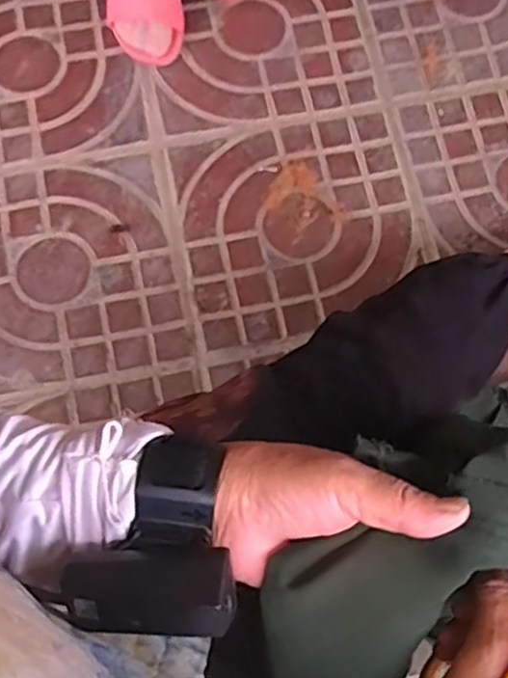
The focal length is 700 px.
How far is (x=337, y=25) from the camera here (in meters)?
1.083

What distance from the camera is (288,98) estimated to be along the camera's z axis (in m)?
1.042

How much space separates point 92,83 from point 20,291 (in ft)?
1.060

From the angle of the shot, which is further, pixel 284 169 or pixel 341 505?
pixel 284 169

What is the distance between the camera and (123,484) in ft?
1.030

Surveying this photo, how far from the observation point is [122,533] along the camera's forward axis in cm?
30.9

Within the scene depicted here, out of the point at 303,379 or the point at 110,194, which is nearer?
the point at 303,379

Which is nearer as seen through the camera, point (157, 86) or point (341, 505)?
point (341, 505)

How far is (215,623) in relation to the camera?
0.275 metres

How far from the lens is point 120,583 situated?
291 mm

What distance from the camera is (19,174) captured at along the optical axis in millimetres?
1023

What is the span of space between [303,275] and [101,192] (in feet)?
0.967

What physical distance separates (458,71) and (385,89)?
0.108m

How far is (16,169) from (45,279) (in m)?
0.172

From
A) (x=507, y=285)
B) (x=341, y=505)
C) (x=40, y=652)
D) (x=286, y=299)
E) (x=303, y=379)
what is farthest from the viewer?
(x=286, y=299)

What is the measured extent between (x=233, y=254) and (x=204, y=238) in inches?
1.76

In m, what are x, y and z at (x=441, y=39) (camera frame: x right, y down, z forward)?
(0.269, -0.419, 1.054)

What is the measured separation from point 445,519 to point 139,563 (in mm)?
133

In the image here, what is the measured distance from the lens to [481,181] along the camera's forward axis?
96.9 cm

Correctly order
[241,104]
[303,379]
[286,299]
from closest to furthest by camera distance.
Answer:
[303,379], [286,299], [241,104]

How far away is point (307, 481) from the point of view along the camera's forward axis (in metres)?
0.303

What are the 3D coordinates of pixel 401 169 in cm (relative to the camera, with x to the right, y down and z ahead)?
(20.3, -22.6, 98.7)

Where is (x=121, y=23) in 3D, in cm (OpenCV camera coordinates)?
(-17.6, -42.5, 107.4)
